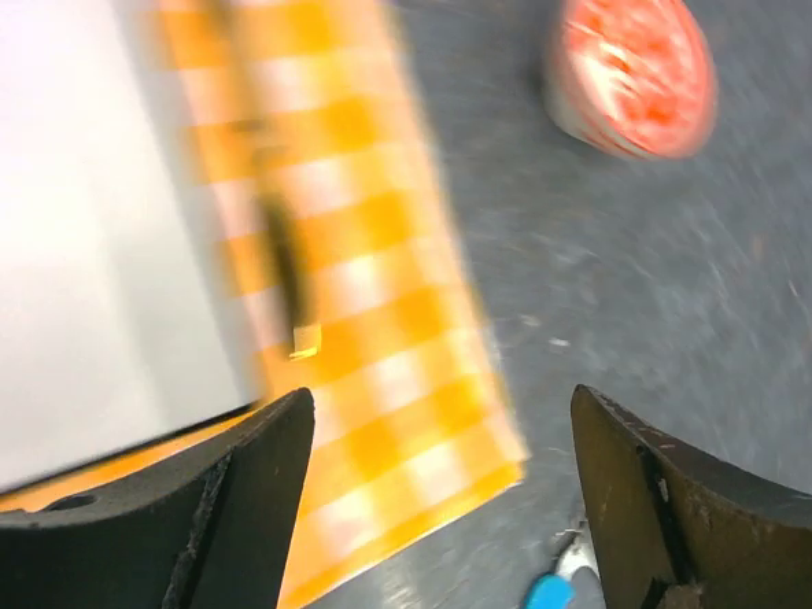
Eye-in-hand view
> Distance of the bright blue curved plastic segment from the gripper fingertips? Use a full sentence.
Right now, the bright blue curved plastic segment is 8.6 inches from the gripper tips.
